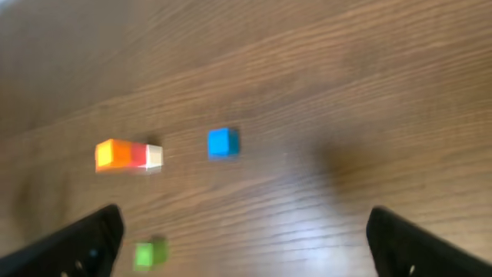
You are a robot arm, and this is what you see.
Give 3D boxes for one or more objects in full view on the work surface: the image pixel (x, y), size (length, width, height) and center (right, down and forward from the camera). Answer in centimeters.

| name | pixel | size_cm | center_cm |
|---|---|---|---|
| blue cube | [224, 142] | [4.0, 3.4, 2.8] | [-3.0, 0.7, 29.2] |

